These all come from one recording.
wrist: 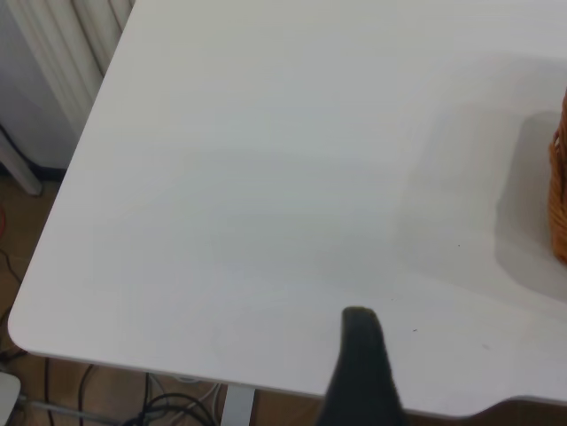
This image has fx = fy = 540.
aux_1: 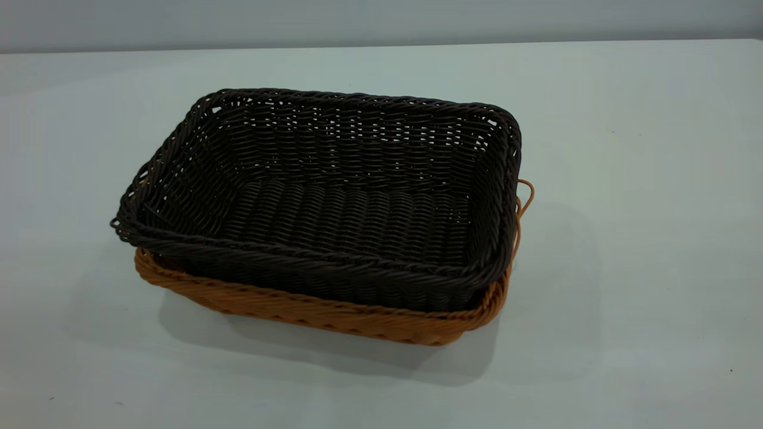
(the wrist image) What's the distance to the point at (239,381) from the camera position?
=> 45.9 cm.
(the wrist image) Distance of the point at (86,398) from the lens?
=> 129.5 cm.
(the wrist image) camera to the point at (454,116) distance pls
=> 62.3 cm.
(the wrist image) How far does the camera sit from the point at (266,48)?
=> 68.3 cm.
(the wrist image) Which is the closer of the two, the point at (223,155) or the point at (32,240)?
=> The point at (223,155).
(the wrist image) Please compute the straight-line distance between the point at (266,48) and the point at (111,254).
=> 32.6 cm.
